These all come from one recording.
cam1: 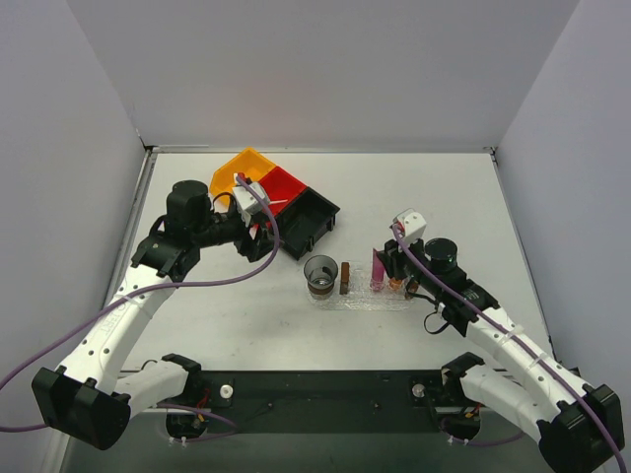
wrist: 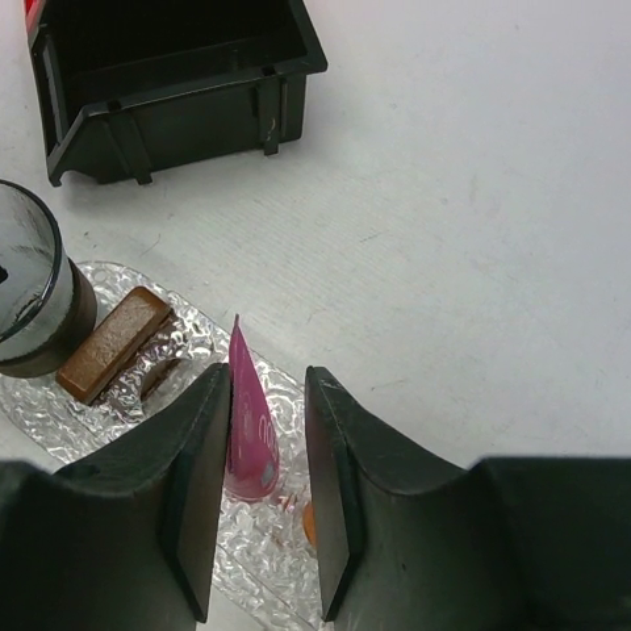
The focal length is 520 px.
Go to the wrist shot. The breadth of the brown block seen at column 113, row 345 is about 22 mm.
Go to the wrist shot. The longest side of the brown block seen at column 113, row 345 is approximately 58 mm.
